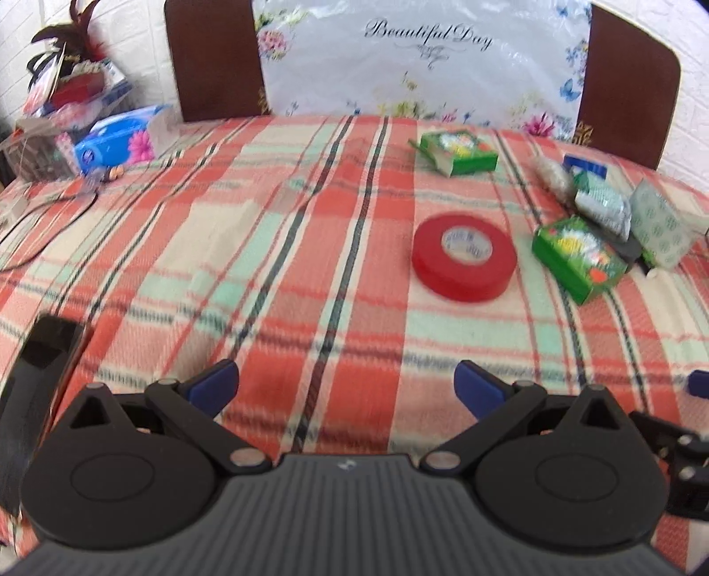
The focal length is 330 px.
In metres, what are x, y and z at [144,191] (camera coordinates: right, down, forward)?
(-0.203, -0.098, 0.281)

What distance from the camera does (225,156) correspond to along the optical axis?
31.7 centimetres

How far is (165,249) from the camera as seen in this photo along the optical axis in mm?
217

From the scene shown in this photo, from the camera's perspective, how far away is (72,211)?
0.906 ft

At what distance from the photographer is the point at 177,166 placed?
30.9 cm

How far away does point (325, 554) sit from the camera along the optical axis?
3.8 cm

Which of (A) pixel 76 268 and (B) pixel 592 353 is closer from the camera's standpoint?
(B) pixel 592 353

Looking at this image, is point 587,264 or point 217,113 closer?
point 587,264

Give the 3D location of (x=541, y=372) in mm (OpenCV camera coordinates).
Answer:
(102, 44, 146)

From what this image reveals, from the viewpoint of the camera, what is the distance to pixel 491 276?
0.174 metres

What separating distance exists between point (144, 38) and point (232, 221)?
431 millimetres

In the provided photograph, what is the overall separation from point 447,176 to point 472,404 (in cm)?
21.8

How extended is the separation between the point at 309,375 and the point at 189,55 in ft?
1.571

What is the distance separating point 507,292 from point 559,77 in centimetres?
35.3

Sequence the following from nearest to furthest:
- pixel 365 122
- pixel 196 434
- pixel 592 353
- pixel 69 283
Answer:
1. pixel 196 434
2. pixel 592 353
3. pixel 69 283
4. pixel 365 122

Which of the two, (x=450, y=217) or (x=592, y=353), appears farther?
(x=450, y=217)

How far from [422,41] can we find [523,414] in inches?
16.34

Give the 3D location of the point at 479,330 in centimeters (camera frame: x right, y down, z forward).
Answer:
(7.2, 2.3, 16.7)

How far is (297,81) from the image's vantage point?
37.9 centimetres

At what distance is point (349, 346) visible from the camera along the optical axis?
0.538ft

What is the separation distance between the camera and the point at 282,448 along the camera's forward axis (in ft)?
0.423

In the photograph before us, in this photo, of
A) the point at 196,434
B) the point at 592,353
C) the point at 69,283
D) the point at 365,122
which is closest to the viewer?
the point at 196,434

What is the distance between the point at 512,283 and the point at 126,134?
0.413 m
